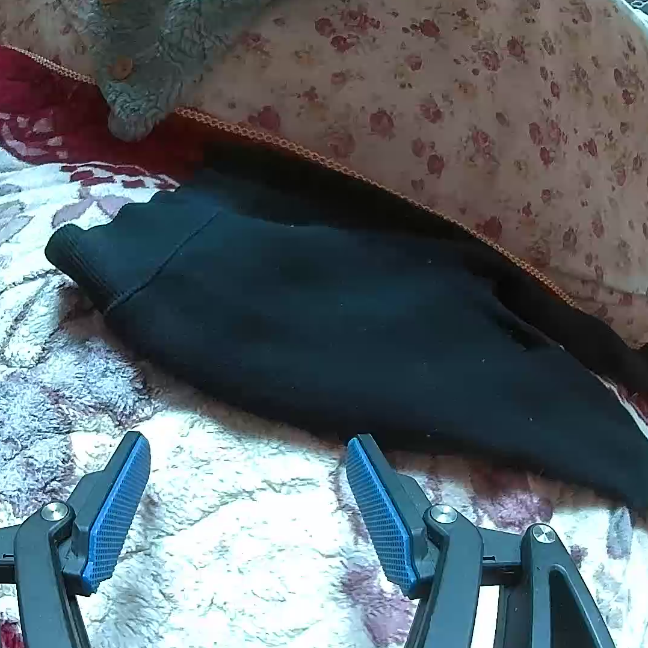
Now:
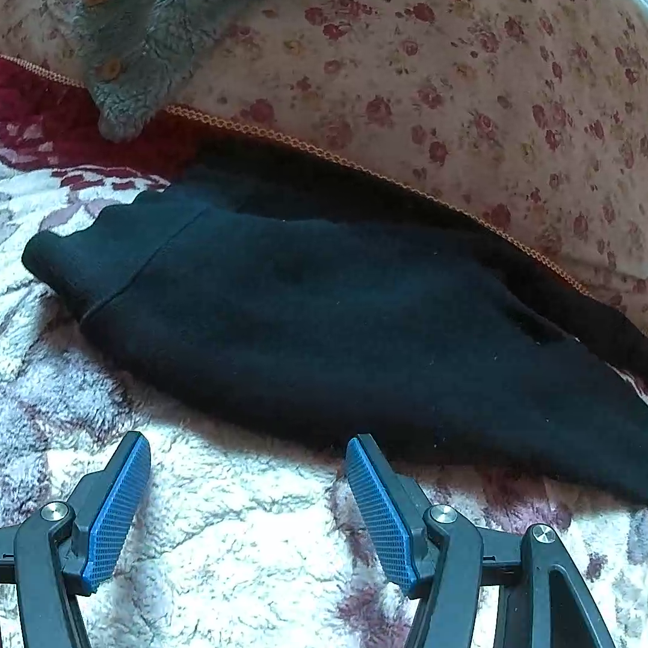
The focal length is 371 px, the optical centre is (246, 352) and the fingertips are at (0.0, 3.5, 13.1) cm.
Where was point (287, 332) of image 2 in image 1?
[293, 335]
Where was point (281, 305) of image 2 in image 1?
[288, 308]
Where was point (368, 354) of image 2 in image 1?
[368, 358]
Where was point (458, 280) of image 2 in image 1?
[450, 287]
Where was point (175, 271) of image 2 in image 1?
[191, 270]
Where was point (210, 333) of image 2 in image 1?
[222, 332]
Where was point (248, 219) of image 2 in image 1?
[258, 224]
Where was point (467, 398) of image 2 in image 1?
[459, 399]
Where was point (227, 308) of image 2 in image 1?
[238, 310]
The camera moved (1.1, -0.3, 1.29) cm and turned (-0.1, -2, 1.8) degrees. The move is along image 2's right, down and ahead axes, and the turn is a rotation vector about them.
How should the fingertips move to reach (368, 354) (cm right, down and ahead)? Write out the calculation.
In image 1: (368, 358)
Lens distortion: small
Corrected for the turn = (368, 358) rotated by (0.1, 2, -1.8) degrees = (383, 353)
Disparity in x = 383 - 368 = 15 px
Pixels from centre = 383 - 246 = 137 px
Depth = (focal length · move right - pixels from centre · move ahead) / disparity = (371 · 1.1 - 137 · 1.29) / 15 = (408.1 - 176.73) / 15 = 231.37 / 15 = 15.4 cm
Right of the camera = (x - centre x) · depth / focal length = (368 - 246) · 15.4 / 371 = 5.1 cm
Down from the camera = (y - centre y) · depth / focal length = (354 - 352) · 15.4 / 371 = 0.1 cm
Offset = (right, down, depth) - fingertips = (5.1, 0.1, 15.4) - (0.0, 3.5, 13.1) = (5.1, -3.4, 2.3) cm
If I closed now, would that point be between the fingertips? no
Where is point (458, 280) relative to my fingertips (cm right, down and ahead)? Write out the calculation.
In image 1: (450, 287)
Lens distortion: too large to triangulate
Depth by eye ≈ 19.2 cm
Right of the camera ≈ 12.6 cm
Down from the camera ≈ -4.3 cm
Offset = (right, down, depth) - fingertips = (12.6, -4.3, 19.2) - (0.0, 3.5, 13.1) = (12.6, -7.8, 6.1) cm
If I closed now, would that point be between the fingertips? no
